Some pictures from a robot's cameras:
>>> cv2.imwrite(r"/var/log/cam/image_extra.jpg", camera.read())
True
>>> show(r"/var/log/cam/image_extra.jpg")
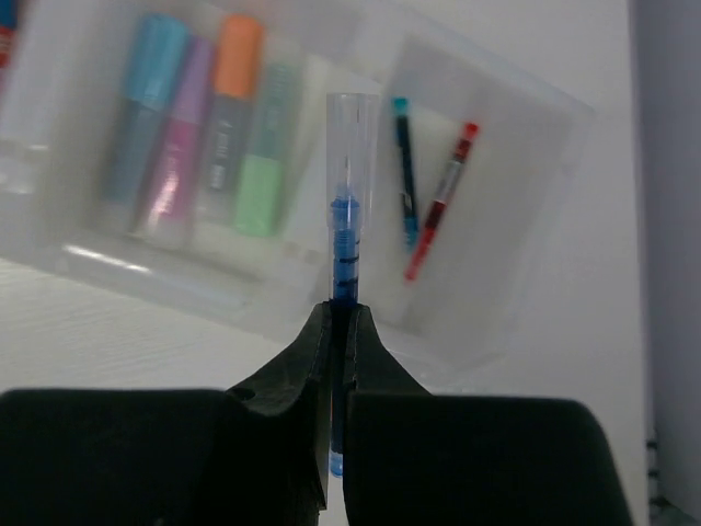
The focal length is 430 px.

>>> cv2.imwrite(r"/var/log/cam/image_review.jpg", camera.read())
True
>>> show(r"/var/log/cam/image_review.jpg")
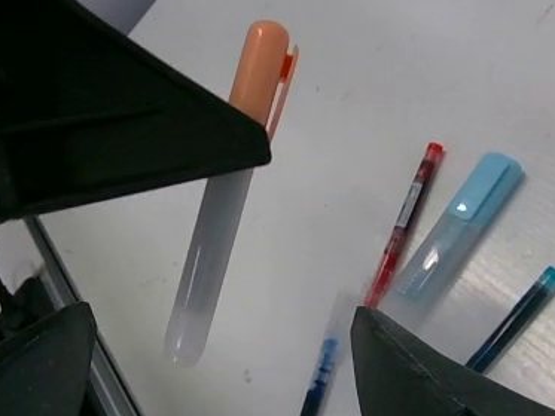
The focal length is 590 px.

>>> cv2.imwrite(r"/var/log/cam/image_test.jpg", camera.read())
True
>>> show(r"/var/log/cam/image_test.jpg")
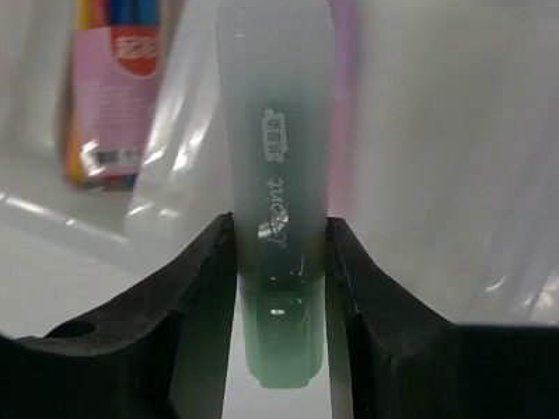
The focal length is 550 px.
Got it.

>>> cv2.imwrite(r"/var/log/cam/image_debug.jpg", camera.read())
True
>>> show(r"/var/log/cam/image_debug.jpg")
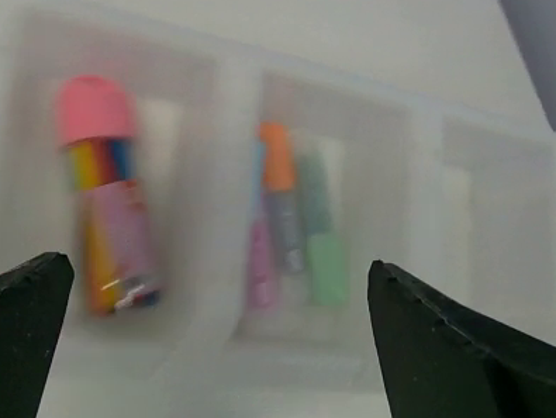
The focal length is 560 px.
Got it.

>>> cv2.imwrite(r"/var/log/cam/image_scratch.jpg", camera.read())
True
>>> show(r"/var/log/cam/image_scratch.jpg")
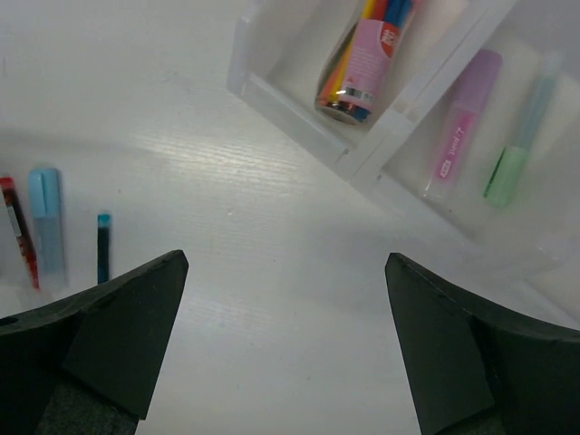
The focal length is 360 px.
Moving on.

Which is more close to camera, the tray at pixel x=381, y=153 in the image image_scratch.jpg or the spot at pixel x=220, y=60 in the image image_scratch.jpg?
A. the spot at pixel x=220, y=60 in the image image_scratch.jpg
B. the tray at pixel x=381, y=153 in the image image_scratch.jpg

B. the tray at pixel x=381, y=153 in the image image_scratch.jpg

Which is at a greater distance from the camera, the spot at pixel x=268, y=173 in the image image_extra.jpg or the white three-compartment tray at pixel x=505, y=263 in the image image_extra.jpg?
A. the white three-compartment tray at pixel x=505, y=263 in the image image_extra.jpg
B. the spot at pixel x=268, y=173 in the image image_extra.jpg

A. the white three-compartment tray at pixel x=505, y=263 in the image image_extra.jpg

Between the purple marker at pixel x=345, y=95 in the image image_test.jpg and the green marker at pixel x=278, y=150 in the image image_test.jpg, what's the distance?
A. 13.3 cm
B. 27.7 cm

A. 13.3 cm

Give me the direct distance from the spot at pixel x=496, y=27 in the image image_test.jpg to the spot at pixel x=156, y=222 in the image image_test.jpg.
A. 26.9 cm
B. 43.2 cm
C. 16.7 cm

C. 16.7 cm

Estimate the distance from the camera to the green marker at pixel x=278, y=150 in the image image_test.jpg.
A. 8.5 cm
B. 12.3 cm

B. 12.3 cm

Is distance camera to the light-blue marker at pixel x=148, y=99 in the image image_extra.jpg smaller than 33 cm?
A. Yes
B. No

A. Yes

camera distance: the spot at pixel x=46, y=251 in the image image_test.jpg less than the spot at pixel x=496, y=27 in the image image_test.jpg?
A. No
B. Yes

A. No

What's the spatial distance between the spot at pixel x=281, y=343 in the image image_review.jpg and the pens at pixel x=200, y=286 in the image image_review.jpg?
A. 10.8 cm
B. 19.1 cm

B. 19.1 cm

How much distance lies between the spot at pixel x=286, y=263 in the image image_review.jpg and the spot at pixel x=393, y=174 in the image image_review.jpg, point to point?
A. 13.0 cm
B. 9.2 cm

B. 9.2 cm

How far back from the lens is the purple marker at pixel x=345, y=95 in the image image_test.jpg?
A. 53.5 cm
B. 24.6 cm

B. 24.6 cm

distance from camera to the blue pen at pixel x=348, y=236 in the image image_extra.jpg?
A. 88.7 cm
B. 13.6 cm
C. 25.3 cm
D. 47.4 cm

B. 13.6 cm

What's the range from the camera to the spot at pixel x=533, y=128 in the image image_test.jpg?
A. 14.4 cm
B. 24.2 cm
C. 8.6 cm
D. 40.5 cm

B. 24.2 cm

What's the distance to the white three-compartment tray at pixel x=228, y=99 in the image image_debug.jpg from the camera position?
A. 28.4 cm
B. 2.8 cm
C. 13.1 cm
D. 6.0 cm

A. 28.4 cm

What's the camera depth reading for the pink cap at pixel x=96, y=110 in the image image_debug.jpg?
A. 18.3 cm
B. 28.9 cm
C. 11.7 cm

B. 28.9 cm

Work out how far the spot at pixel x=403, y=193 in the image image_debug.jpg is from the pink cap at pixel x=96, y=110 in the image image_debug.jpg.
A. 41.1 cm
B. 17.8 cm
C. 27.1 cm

B. 17.8 cm

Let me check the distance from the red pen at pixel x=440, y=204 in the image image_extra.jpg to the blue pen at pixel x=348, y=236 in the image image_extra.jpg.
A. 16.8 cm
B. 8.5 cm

A. 16.8 cm

